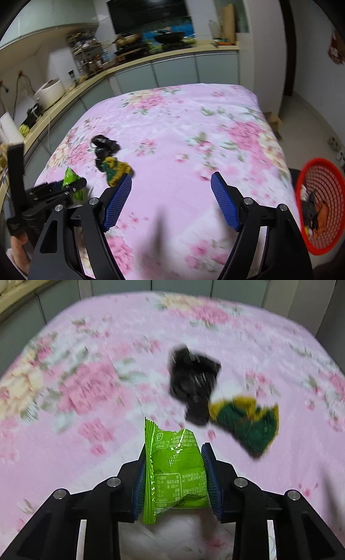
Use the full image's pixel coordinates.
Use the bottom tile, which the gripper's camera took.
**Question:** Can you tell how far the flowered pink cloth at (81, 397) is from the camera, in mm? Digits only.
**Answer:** 181

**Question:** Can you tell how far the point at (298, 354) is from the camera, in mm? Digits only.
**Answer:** 263

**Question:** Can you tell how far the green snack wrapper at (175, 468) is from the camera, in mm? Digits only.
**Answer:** 90

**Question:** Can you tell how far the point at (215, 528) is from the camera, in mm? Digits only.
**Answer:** 118

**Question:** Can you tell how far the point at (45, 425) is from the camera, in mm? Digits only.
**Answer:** 158

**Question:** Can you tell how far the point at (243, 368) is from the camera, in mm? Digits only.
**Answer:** 225

